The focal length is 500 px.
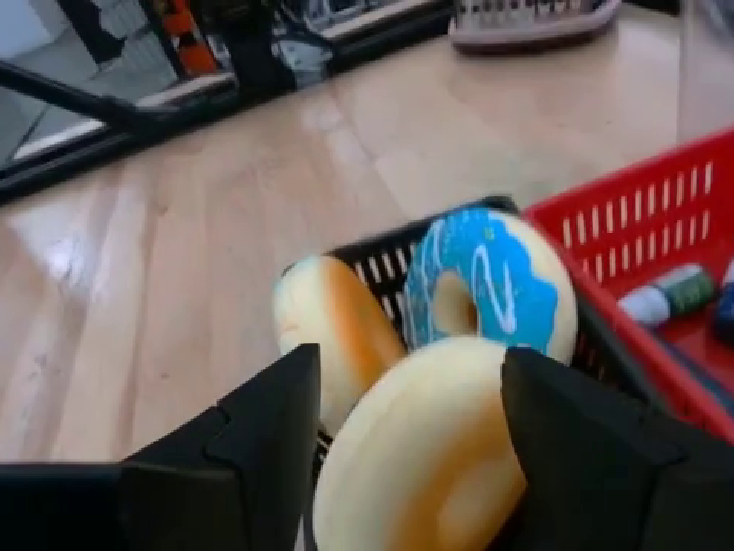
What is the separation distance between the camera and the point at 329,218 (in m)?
0.356

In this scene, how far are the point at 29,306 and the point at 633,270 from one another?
417 mm

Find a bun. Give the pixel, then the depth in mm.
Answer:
[334,332], 179 mm

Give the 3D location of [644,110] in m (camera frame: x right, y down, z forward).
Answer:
(0.195, -0.116, 0.348)

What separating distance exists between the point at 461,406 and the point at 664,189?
0.166 metres

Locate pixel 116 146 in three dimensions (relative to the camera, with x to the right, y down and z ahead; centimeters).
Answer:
(-27.7, -14.3, 54.0)

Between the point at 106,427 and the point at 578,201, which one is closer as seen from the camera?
the point at 578,201

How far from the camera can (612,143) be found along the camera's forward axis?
0.332 m

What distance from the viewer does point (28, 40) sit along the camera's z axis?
13.930 feet

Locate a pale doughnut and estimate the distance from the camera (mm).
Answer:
(415,441), 127 mm

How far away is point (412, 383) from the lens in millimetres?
132

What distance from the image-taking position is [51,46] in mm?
4278

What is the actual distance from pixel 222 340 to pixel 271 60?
0.367 metres

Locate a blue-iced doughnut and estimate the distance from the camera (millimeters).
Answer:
[485,299], 180 millimeters

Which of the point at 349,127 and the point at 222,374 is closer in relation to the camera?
the point at 222,374

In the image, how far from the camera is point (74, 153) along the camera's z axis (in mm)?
548

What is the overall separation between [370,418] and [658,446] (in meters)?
0.079

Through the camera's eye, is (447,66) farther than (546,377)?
Yes

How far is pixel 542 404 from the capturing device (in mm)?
86

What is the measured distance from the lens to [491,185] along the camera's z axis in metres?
0.332
